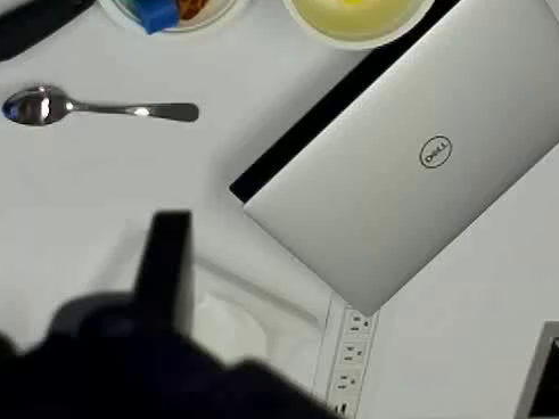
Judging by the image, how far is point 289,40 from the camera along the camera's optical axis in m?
0.78

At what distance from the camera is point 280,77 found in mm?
798

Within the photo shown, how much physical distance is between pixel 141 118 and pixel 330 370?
0.38m

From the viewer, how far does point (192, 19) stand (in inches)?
28.91

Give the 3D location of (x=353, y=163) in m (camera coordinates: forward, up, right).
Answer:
(0.803, 0.045, 0.071)

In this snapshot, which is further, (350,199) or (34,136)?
(350,199)

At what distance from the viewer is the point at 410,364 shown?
1.00m

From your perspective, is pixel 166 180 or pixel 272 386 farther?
pixel 166 180

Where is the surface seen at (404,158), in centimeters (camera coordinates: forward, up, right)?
(81.7, 5.0, 12.2)

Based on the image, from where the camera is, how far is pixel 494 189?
2.836 feet

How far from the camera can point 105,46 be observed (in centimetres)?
74.0

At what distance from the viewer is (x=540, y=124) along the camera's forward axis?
2.774ft

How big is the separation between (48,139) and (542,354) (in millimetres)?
655

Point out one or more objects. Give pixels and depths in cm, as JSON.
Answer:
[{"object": "silver spoon", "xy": [100, 108], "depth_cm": 76.4}, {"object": "silver laptop", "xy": [425, 136], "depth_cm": 81.2}, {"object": "black-handled scoop", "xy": [13, 33], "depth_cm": 68.3}]

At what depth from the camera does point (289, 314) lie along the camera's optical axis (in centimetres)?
91.5

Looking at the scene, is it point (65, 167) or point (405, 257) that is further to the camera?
point (405, 257)

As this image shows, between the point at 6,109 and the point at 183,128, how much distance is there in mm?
164

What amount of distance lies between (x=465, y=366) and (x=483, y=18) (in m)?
0.44
